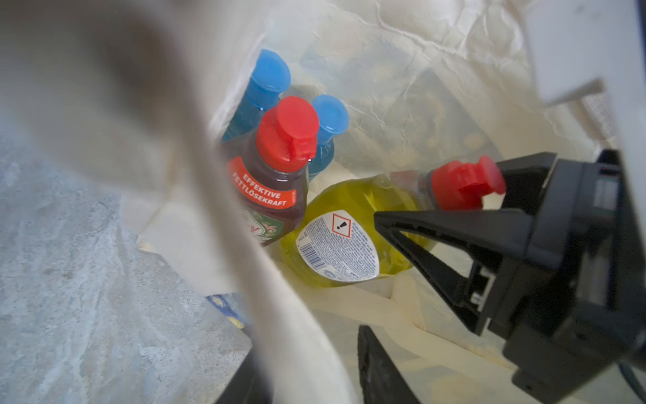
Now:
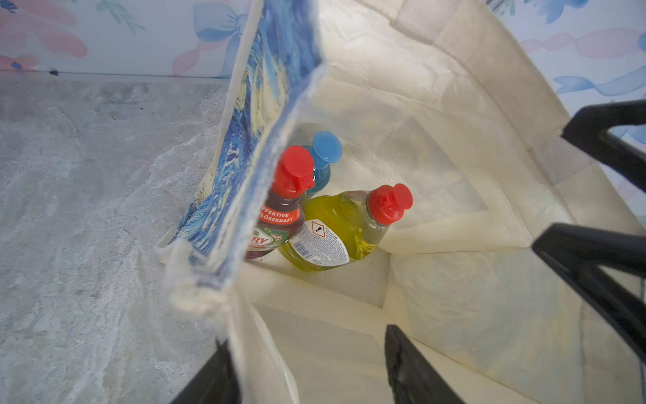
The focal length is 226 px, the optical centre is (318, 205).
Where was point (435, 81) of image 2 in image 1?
[461, 12]
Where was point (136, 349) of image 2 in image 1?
[117, 334]
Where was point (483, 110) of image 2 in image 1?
[519, 54]
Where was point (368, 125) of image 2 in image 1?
[378, 79]
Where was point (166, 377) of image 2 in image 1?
[153, 364]
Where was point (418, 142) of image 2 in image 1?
[435, 101]
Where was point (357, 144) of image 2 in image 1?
[364, 104]
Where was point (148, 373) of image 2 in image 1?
[132, 359]
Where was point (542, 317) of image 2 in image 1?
hidden
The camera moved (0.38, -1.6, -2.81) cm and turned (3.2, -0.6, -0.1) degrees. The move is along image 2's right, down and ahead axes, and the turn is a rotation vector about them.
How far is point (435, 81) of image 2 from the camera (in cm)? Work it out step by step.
Match in image 1: (461, 12)
Lens distortion: small, but non-square pixels can throw off triangulation
Estimated depth ≈ 18.4 cm
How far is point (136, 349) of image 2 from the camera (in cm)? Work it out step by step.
Match in image 1: (117, 334)
Lens distortion: small, but non-square pixels can throw off triangulation
Estimated depth ≈ 22.9 cm
